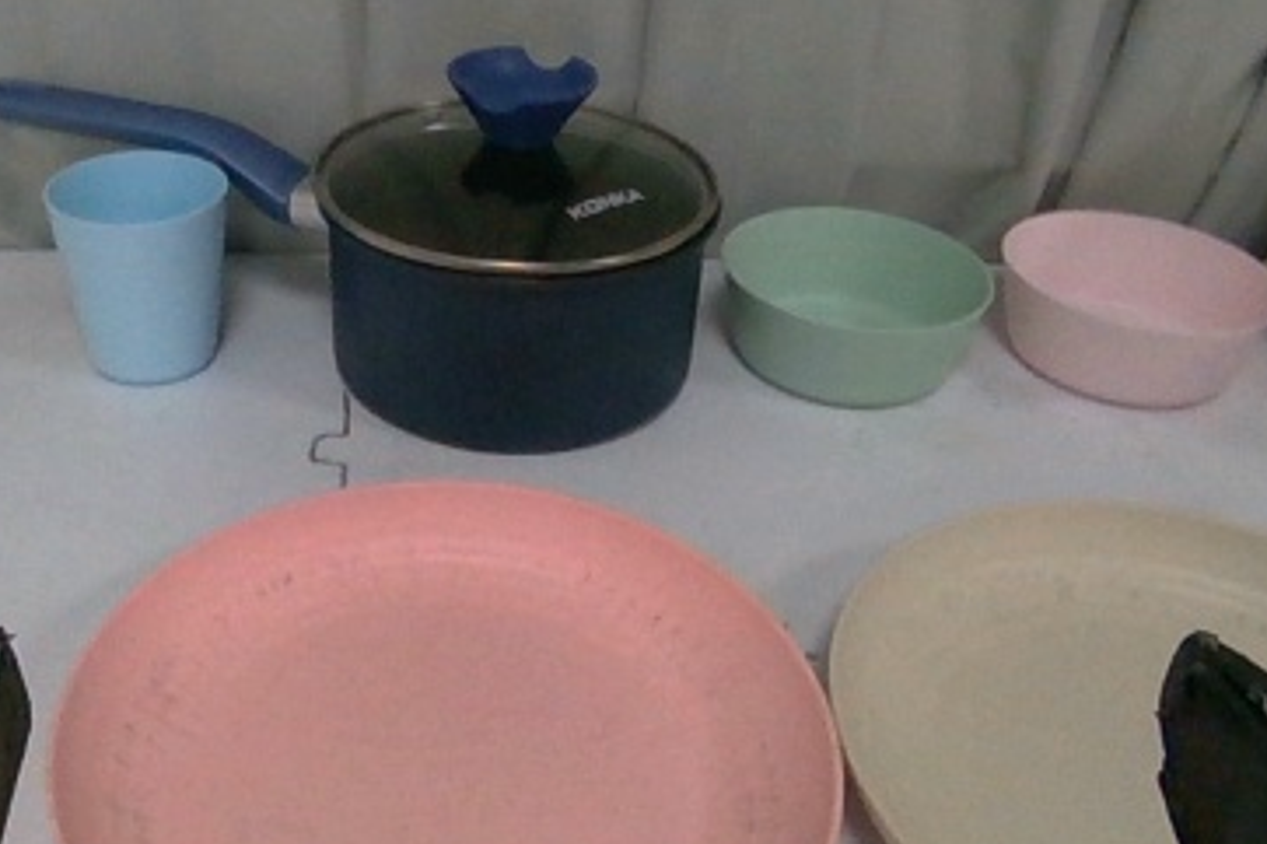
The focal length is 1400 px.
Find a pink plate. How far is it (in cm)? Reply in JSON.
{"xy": [449, 775], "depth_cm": 42.8}
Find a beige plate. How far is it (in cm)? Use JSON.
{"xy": [1009, 642], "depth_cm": 47.0}
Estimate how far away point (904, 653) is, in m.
0.45
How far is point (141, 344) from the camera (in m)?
0.60
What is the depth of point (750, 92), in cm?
64.5
